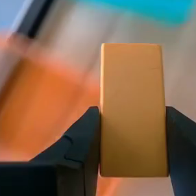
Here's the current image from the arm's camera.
[INFO] the held orange block at [132, 109] max extent: 56 mm.
[INFO] the held orange block at [132, 109] grip opening: 27 mm.
[INFO] the orange bin at [22, 102] camera range: 277 mm.
